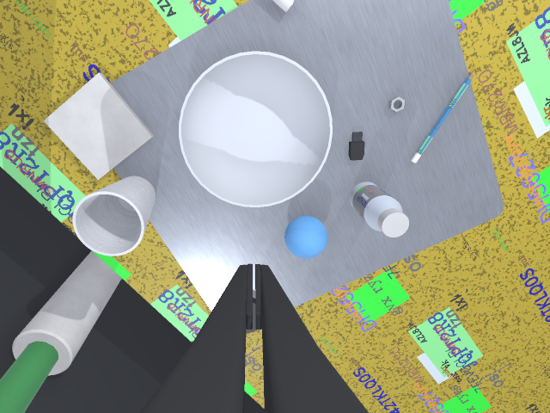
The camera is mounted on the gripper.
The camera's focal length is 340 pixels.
The camera sees the ball @ (x=306, y=237) at a depth of 430 millimeters.
From the cup @ (x=114, y=216) to the bottle @ (x=379, y=209) it is 322 millimeters.
The distance between the lens and the bowl @ (x=255, y=129) is 426 millimeters.
Of the two, the surface at (x=460, y=342) and the plug @ (x=357, y=146), the farther is the surface at (x=460, y=342).
The estimated depth of the tile @ (x=99, y=126) from the camera is 400 millimeters.
